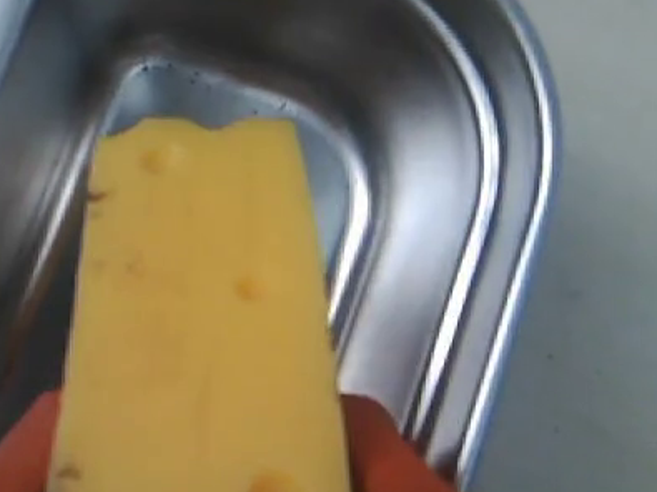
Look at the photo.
The Euclidean distance from the gripper fingertips to the cheese @ (202, 338) is 0.027 m.
